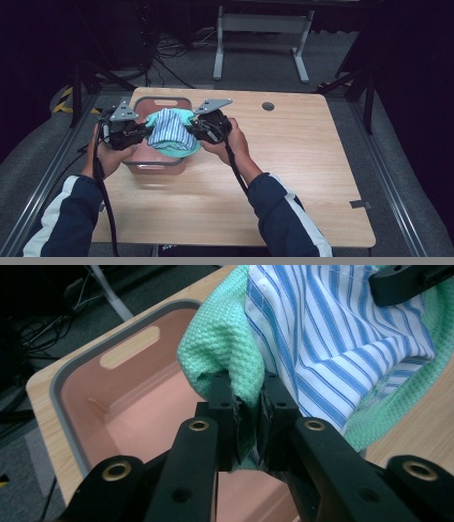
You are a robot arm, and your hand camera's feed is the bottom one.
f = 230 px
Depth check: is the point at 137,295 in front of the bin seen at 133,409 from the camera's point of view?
Nope
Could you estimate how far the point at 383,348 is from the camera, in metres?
0.118
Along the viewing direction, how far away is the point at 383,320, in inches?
4.9
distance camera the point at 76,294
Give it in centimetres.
167.2
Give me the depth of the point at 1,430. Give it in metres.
1.197
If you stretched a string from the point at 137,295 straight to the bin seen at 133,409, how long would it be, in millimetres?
1584
